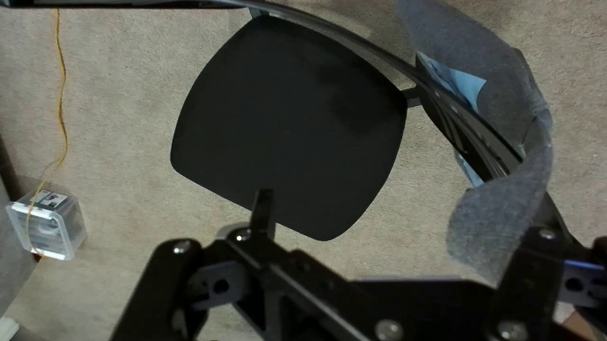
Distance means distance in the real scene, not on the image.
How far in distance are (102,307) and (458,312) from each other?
252.7cm

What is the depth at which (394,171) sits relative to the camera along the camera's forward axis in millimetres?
1274

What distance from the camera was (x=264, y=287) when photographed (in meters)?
0.097

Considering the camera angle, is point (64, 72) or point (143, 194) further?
point (143, 194)

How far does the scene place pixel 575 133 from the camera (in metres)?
1.072

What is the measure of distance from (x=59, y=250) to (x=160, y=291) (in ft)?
6.396

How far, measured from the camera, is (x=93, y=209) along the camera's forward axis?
63.80 inches

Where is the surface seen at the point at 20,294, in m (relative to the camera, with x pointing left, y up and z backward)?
(1.824, -0.788, -2.225)

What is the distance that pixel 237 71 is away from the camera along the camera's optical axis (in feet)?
2.148

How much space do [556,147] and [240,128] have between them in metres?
1.009

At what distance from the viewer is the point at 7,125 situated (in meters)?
1.412

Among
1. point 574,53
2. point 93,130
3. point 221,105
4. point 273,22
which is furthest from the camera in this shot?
point 93,130

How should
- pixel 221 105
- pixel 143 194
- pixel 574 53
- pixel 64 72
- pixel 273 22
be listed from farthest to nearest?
1. pixel 143 194
2. pixel 64 72
3. pixel 574 53
4. pixel 221 105
5. pixel 273 22

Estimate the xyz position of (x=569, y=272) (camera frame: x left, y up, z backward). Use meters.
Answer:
(-0.085, -0.033, -0.112)

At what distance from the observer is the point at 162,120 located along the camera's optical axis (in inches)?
49.83

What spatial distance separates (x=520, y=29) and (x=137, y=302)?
1.140m

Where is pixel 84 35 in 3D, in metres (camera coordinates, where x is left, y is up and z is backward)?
(0.722, 0.444, -1.135)

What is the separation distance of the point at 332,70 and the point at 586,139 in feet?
3.087

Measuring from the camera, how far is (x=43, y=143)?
143.8 cm

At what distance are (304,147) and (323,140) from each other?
0.042 meters

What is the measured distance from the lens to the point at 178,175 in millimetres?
1409

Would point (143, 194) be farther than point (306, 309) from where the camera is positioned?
Yes

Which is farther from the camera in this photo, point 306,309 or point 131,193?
point 131,193
